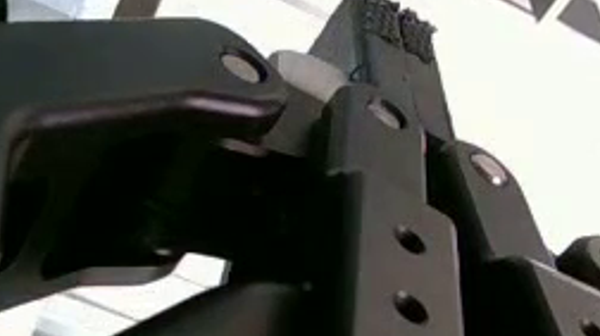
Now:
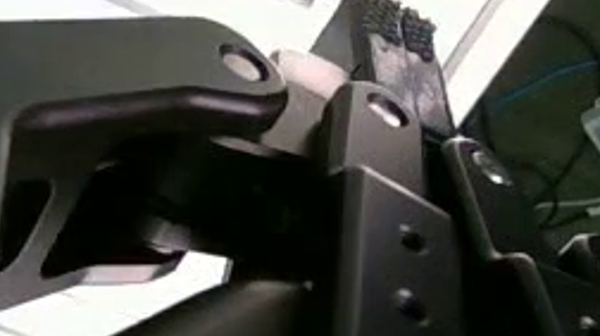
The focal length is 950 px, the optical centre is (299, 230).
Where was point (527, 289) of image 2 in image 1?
on the gripper
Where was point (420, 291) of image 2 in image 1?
on the gripper
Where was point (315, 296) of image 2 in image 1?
on the gripper
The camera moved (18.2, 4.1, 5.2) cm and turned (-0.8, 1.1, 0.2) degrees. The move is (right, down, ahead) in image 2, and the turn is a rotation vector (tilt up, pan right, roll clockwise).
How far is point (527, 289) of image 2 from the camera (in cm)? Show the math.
Same point in image 1: it moves with the camera, so can't triangulate
Estimated depth ≈ 10.8 cm
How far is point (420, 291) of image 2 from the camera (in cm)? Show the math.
Same point in image 1: it moves with the camera, so can't triangulate
Estimated depth ≈ 9.4 cm
